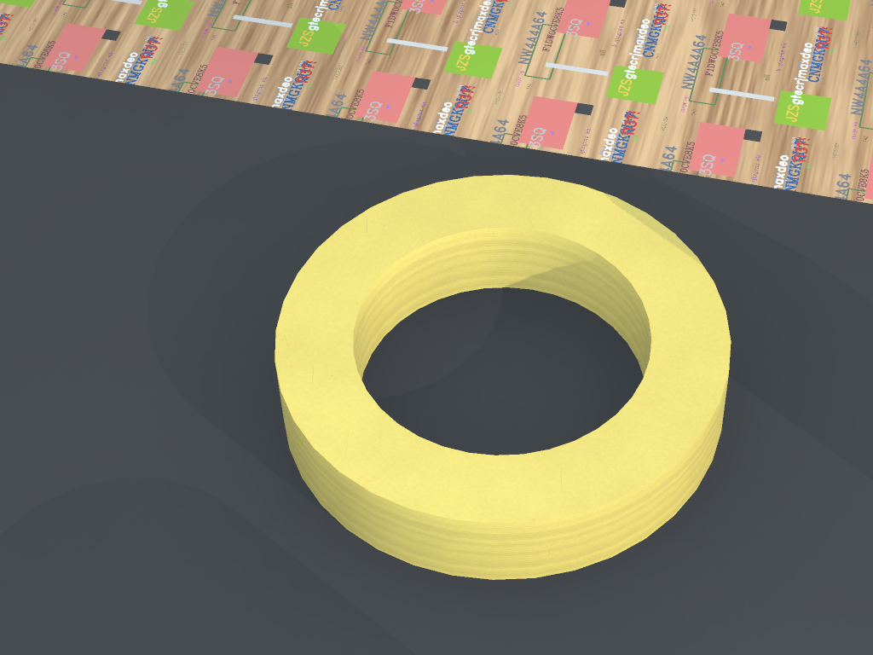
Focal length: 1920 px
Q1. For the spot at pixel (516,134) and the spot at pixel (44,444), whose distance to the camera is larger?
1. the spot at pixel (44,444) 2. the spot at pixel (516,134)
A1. 2

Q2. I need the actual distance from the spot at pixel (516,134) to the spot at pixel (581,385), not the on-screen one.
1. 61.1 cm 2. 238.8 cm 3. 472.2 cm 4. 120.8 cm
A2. 4

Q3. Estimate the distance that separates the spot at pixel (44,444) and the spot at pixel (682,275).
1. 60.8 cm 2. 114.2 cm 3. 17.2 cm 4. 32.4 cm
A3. 3

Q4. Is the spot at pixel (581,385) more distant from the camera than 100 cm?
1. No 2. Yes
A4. 1

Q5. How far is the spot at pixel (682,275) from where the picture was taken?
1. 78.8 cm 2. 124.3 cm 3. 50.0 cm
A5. 3

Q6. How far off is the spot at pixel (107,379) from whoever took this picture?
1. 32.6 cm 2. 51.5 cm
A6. 2

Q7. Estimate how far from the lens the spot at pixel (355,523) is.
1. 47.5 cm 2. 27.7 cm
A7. 1

